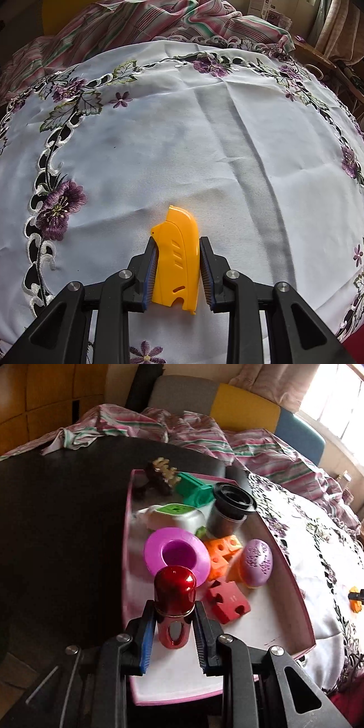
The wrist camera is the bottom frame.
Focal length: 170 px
Less than 10 centimetres from the camera: is that where the dark round table seen at x=48, y=532 is? Yes or no?
no
From the camera's viewpoint, is the red puzzle block seen at x=228, y=602 closer in than the purple oval soap seen at x=257, y=563? Yes or no?
yes
Along the viewing direction, how far away is the white-green case seen at x=175, y=516? Answer in cm.
about 16.0 centimetres
